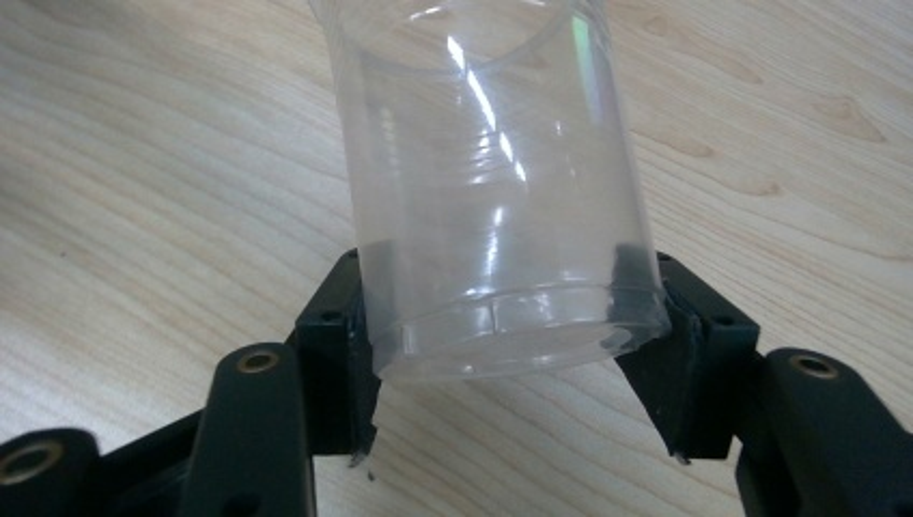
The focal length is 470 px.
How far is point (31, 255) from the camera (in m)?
0.14
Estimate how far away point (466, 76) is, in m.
0.07
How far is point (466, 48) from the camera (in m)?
0.07
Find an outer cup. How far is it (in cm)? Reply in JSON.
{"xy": [511, 276], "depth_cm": 6.9}
